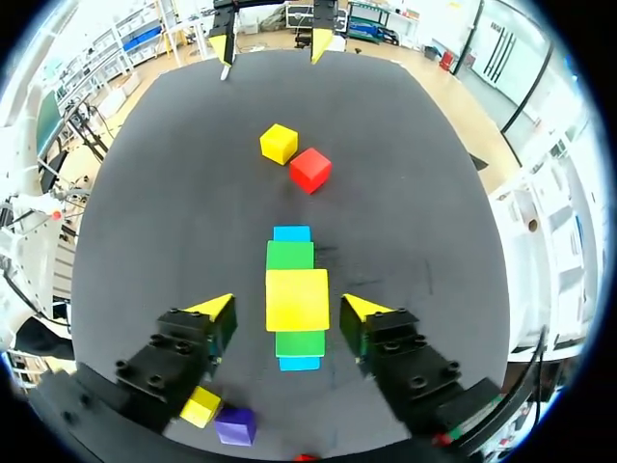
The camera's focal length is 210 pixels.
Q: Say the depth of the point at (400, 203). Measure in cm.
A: ~21.0 cm.
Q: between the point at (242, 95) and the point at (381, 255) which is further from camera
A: The point at (242, 95).
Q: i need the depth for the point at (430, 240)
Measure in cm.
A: ~19.3 cm.
